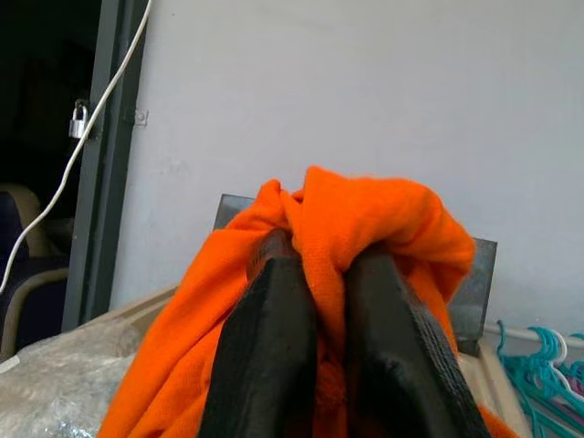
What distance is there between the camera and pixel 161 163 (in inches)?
34.14

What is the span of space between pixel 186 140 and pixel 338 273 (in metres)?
0.84

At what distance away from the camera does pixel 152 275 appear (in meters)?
0.88

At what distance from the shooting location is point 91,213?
862 mm

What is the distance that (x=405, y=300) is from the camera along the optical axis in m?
0.06

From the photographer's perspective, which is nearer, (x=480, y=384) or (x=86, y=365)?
(x=86, y=365)

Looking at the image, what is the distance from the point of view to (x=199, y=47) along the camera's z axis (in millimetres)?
836

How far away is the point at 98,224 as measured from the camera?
878 mm

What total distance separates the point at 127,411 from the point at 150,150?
86.6 cm

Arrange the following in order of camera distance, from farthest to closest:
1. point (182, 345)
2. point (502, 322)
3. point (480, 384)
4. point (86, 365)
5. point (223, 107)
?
point (223, 107) → point (502, 322) → point (480, 384) → point (86, 365) → point (182, 345)

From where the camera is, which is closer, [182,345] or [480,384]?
[182,345]

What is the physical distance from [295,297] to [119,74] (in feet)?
3.04

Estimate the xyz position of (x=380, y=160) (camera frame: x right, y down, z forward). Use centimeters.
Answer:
(17.6, -10.7, 71.8)

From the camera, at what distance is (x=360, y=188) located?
0.260 ft

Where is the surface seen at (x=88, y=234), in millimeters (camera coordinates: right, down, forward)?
(-480, 47, 864)

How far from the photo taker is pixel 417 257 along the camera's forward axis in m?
0.09

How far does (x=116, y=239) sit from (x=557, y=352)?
2.969 feet

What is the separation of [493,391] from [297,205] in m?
0.44

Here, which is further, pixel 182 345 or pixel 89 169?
pixel 89 169

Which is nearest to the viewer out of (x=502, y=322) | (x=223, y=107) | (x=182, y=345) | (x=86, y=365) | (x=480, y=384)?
(x=182, y=345)

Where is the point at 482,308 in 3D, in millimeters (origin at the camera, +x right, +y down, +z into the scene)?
(251, 123, 479)

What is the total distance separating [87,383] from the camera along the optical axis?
12.44 inches
